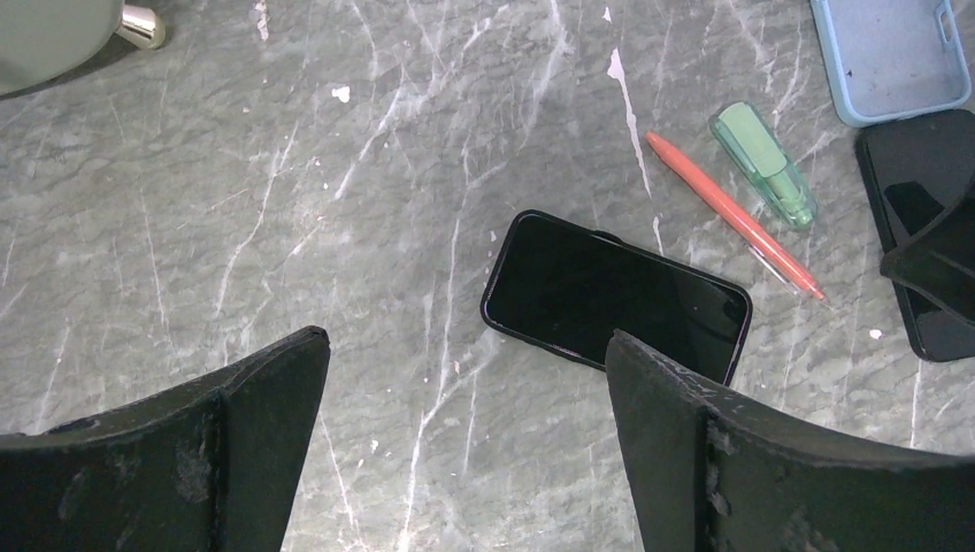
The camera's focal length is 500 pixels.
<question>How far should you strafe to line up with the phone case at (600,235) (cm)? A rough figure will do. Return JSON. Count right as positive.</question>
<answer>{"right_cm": 7}</answer>
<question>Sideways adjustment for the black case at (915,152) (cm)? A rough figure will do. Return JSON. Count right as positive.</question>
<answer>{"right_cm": 27}</answer>
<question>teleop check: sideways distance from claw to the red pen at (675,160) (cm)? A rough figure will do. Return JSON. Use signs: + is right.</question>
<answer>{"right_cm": 12}</answer>
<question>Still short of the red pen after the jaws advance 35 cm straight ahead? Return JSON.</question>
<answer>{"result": false}</answer>
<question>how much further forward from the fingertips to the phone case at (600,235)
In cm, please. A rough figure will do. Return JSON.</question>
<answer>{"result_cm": 13}</answer>
